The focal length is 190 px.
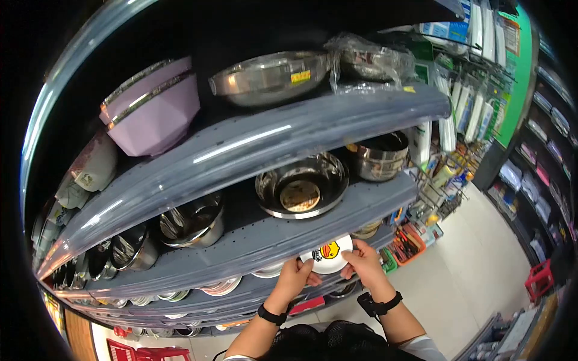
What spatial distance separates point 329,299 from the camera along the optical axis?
1.15 m

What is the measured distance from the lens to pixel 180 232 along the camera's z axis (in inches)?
14.87

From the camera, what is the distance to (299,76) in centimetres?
15.5

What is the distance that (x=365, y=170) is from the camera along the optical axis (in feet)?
1.36

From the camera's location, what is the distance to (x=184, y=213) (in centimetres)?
40.0

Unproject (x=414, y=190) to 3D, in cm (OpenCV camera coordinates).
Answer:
(27.4, 0.5, 40.1)

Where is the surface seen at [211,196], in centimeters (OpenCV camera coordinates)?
(-21.9, 2.1, 40.2)

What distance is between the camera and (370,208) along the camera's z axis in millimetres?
375

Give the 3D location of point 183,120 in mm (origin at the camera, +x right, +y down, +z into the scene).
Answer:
(-145, -81, 176)

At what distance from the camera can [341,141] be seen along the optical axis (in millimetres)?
203

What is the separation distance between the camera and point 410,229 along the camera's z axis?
1353mm

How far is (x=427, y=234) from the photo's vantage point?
1.39m

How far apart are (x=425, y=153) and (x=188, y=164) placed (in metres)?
0.51
